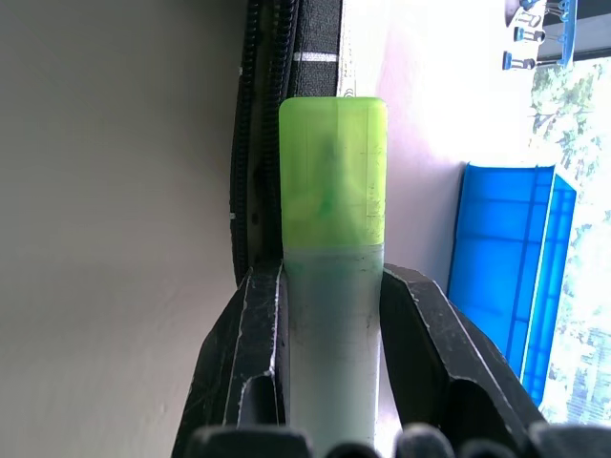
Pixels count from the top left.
* **depth at the surface at (316,306) (centimeters):** 9
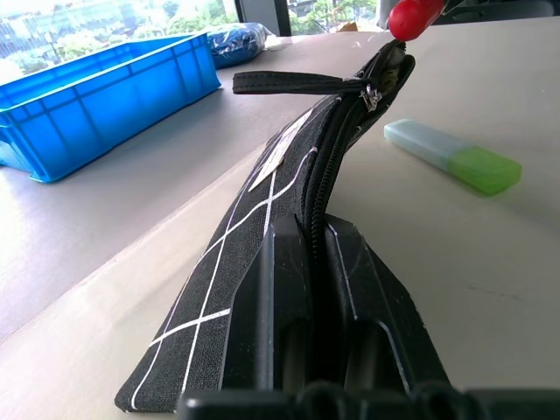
* **depth at the surface at (8,338) (centimeters):** 19
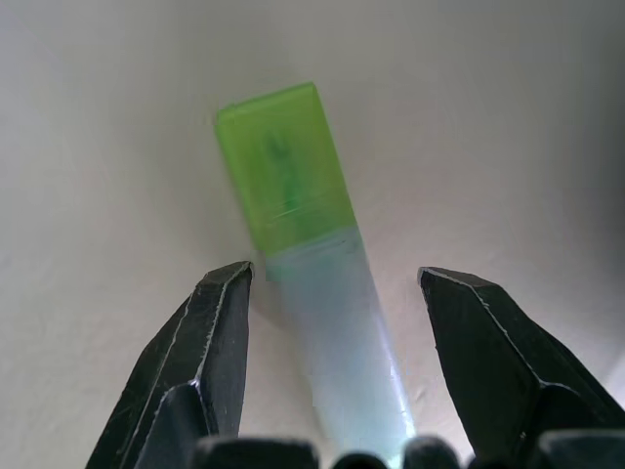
* **depth at the surface at (241,195) (centimeters):** 10
